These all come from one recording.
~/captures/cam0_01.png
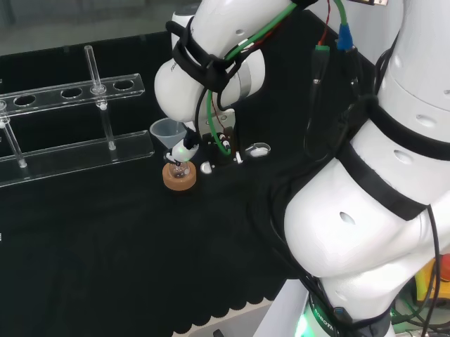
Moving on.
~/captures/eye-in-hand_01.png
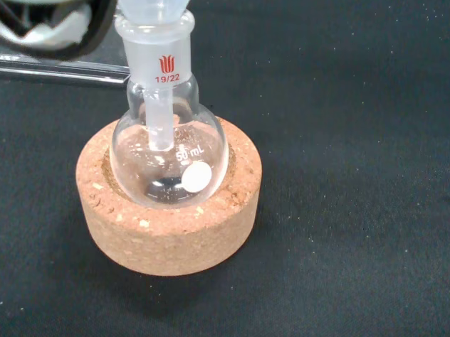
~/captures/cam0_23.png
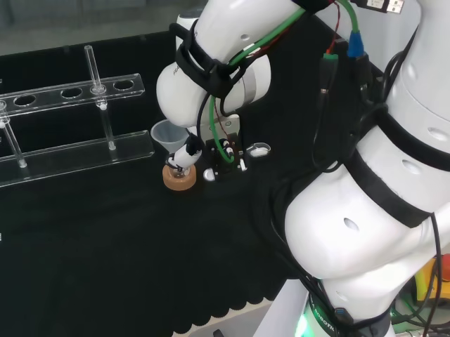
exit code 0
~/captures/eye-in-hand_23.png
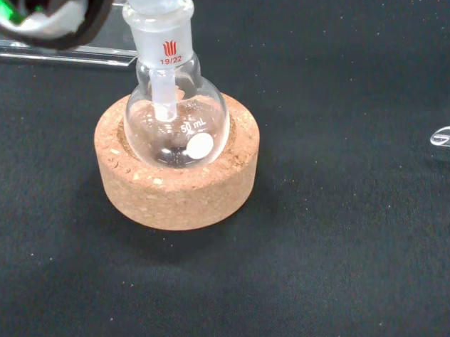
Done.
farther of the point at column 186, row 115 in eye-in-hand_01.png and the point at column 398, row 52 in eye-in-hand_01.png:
The point at column 398, row 52 in eye-in-hand_01.png.
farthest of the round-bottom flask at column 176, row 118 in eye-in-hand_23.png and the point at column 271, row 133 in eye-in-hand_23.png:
The point at column 271, row 133 in eye-in-hand_23.png.
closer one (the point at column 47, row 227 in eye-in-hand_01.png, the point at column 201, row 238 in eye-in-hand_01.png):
The point at column 201, row 238 in eye-in-hand_01.png.
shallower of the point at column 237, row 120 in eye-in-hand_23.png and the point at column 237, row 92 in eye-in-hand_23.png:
The point at column 237, row 120 in eye-in-hand_23.png.
